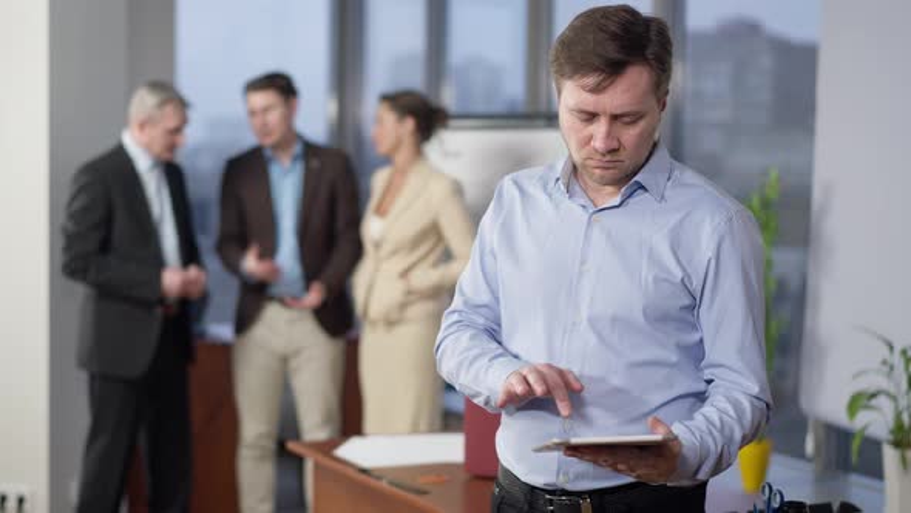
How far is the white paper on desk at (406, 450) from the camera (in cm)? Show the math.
Edge pixels: (332, 453), (464, 448)
Actual span ≈ 36.8 cm
Span in pixels = √((464 - 332)² + (453 - 448)²) = 132 px
Focal length ≈ 1320 px
Depth = focal length × actual span / span in pixels = 1320 × 36.8 / 132 = 368.0 cm
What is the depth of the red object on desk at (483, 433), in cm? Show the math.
Edge pixels: (482, 407), (479, 478)
Actual span ≈ 17.7 cm
Span in pixels = √((482 - 479)² + (478 - 407)²) = 71 px
Depth = focal length × actual span / span in pixels = 1320 × 17.7 / 71 = 329.1 cm
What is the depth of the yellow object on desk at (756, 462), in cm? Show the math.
Edge pixels: (756, 439), (749, 494)
Actual span ≈ 18.0 cm
Span in pixels = √((756 - 749)² + (494 - 439)²) = 55 px
Depth = focal length × actual span / span in pixels = 1320 × 18.0 / 55 = 432.0 cm
